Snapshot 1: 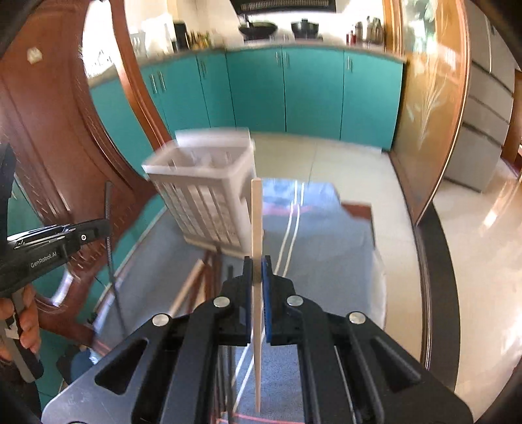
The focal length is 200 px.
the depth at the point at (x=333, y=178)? Estimated at 112.8 centimetres.
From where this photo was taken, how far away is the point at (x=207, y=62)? The camera is 100.9 centimetres from the point at (x=207, y=62).
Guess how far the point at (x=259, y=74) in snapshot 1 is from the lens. The point at (x=259, y=74) in snapshot 1 sits about 120.8 centimetres away.
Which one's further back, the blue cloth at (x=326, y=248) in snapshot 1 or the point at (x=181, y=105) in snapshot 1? The point at (x=181, y=105) in snapshot 1, by depth.
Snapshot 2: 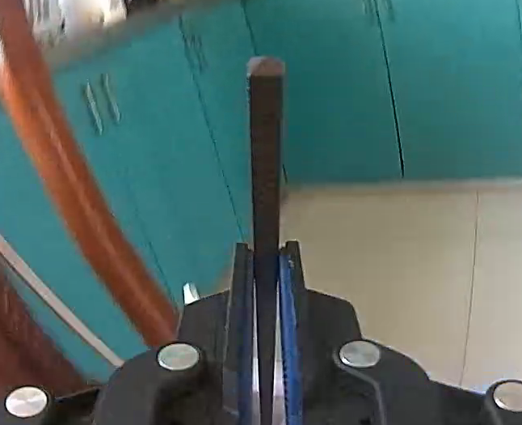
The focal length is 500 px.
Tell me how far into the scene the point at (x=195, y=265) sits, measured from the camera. The point at (x=195, y=265) sits about 129.3 centimetres away.
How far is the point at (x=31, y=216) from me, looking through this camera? Around 82.3 centimetres.
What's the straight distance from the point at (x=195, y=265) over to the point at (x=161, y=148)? ~32.5 centimetres
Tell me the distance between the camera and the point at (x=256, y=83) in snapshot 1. Roughly 126.9 centimetres.
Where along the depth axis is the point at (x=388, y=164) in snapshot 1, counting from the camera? Maybe 121.1 centimetres.
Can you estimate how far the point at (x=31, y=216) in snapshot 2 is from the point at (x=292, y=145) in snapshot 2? Best guess: 106.9 centimetres.
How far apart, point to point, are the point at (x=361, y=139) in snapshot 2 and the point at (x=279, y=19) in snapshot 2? 47.9 centimetres
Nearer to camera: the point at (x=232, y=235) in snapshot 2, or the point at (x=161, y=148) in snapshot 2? Closer: the point at (x=161, y=148) in snapshot 2
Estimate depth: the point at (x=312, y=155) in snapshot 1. I'd estimate 131.3 centimetres.
